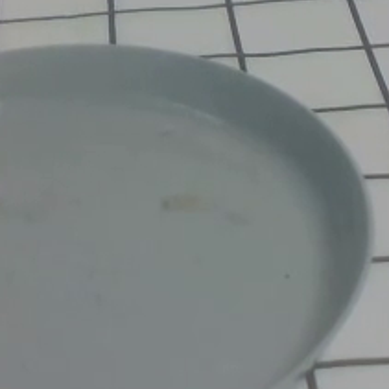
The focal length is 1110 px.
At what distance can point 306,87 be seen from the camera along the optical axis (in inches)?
16.05

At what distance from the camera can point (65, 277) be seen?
329 mm

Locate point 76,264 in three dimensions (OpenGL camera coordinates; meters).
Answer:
(-0.035, -0.021, -0.333)

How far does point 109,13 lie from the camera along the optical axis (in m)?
0.456

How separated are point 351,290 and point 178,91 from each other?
0.114 m

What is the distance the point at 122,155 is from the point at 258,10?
112 millimetres

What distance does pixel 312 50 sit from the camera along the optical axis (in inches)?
16.85

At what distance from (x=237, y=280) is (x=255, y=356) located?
1.20 inches

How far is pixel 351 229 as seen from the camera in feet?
1.082

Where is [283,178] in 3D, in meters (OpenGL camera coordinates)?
(0.028, 0.005, -0.359)

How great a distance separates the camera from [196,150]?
374mm

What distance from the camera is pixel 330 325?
30.1 cm

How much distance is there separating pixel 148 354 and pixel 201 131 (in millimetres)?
103

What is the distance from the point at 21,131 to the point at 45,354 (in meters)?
0.107

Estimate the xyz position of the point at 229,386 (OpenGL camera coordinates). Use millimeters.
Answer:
(9, -51, -293)

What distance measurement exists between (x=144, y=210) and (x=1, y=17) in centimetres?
14.5

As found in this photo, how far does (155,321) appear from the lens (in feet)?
1.028

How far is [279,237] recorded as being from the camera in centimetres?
33.9
